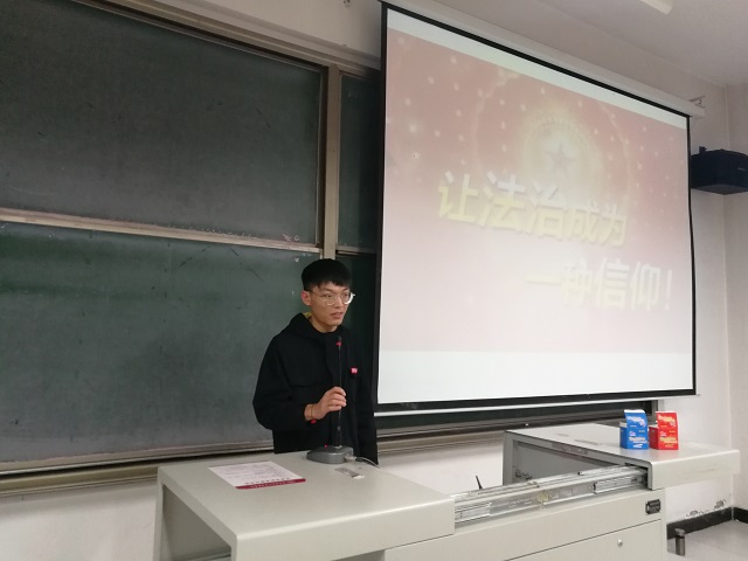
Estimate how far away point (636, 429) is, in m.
2.361
